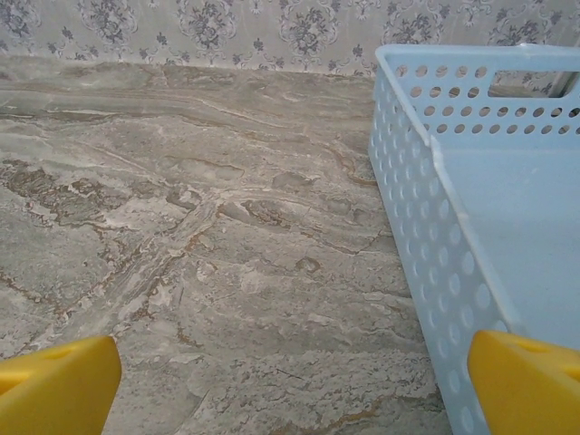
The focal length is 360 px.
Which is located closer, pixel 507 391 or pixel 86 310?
pixel 507 391

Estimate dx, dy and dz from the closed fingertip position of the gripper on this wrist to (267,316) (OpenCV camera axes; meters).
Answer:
(-0.014, 0.019, 0.100)

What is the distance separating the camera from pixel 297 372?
0.174 metres

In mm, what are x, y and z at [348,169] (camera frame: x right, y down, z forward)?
(46, -39, 283)

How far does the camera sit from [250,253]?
0.732 feet

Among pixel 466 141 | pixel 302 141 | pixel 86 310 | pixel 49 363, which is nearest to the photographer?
pixel 49 363

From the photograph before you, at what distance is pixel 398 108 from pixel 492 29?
0.929 feet

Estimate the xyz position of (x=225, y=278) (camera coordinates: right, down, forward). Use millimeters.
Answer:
(-39, 36, 210)

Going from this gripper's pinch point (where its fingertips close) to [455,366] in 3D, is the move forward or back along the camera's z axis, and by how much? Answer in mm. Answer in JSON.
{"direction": "forward", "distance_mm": 51}

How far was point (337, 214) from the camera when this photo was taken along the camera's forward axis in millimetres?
248

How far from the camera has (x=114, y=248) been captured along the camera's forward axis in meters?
0.222

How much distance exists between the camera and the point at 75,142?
0.297 metres

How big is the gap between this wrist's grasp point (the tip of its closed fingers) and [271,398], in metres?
0.088

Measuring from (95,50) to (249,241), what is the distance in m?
0.358

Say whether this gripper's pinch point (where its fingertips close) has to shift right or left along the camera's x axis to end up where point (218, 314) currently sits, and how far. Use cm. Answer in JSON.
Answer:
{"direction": "left", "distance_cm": 4.1}

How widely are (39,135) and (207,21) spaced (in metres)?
0.217

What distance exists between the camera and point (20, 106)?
0.334 m

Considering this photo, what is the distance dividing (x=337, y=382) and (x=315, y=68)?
0.363 m

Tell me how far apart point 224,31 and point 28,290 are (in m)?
0.334

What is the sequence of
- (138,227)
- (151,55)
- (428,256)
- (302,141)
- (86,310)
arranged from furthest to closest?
(151,55) > (302,141) > (138,227) > (86,310) > (428,256)

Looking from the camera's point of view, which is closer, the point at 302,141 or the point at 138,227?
the point at 138,227

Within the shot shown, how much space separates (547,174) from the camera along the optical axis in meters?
0.267

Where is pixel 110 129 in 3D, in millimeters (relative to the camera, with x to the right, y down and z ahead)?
(-161, -79, 313)

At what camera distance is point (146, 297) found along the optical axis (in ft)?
0.654

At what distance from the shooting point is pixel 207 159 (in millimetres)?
287

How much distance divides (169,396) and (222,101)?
0.274 meters

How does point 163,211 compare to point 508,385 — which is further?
point 163,211
